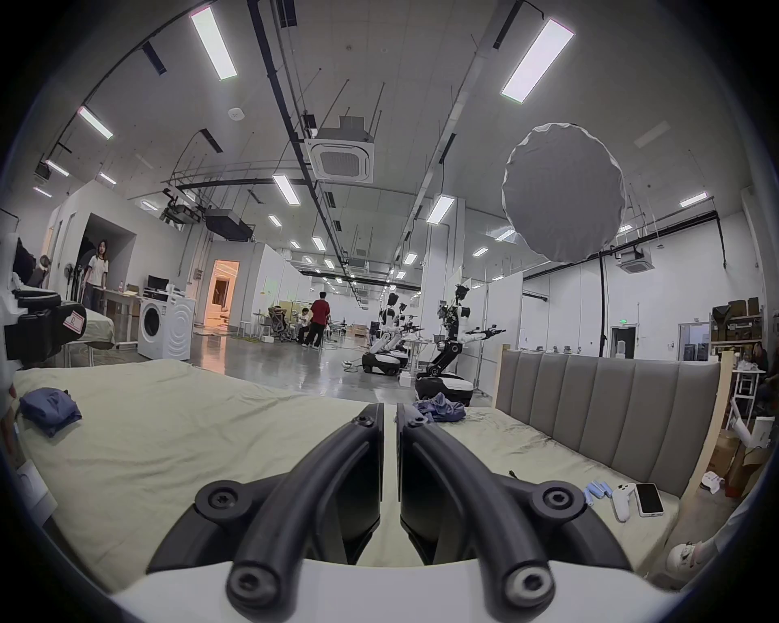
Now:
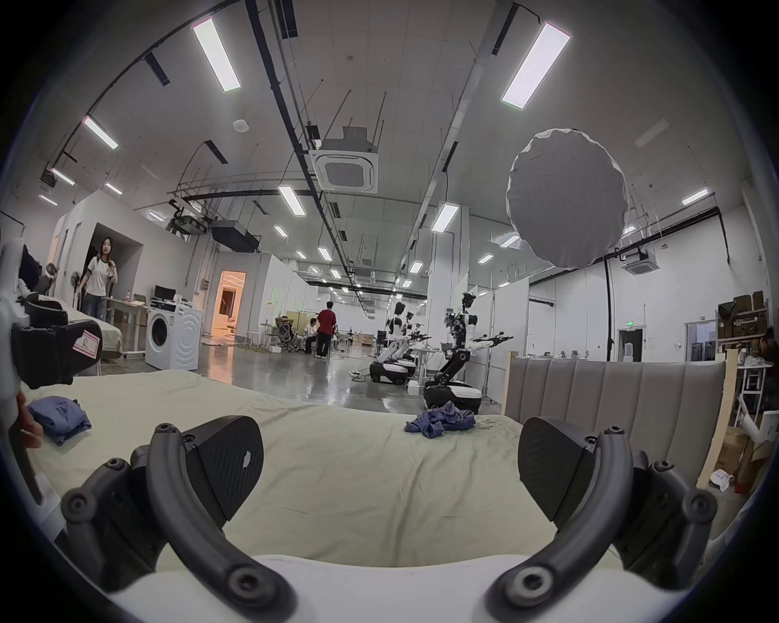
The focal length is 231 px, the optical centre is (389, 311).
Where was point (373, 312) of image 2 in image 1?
[366, 302]
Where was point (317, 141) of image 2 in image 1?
[313, 130]
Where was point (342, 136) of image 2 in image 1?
[339, 125]
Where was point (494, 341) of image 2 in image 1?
[487, 334]
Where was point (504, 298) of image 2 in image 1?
[498, 292]
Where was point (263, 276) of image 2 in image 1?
[256, 265]
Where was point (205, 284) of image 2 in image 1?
[199, 273]
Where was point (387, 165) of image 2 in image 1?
[383, 155]
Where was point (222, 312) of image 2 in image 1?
[215, 301]
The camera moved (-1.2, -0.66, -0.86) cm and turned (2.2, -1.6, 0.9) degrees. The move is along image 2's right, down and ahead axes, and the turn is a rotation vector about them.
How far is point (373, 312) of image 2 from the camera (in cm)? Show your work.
Match in image 1: (366, 302)
Lens distortion: small
With the camera's turn undone = (366, 302) rotated by (-2.2, 1.6, -0.9) degrees = (372, 311)
Disparity in x = 372 − 373 = -1 px, too small to triangulate
Estimated depth ≈ 864.5 cm
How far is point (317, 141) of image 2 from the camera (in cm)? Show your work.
Match in image 1: (313, 130)
Lens distortion: too large to triangulate
Estimated depth ≈ 452.9 cm
